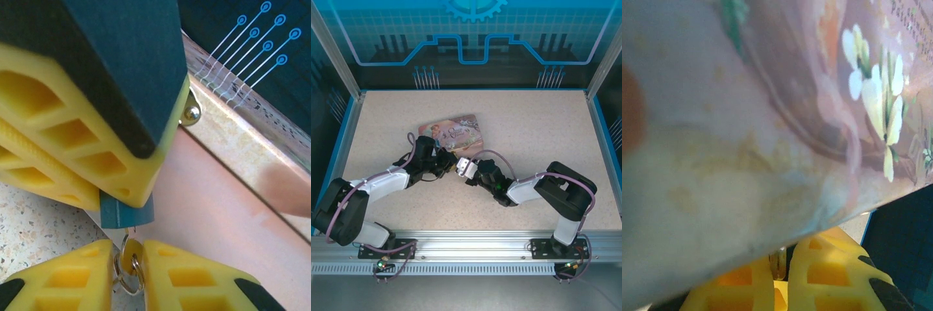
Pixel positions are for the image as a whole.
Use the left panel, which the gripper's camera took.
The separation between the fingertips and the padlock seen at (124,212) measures 0.027 m.
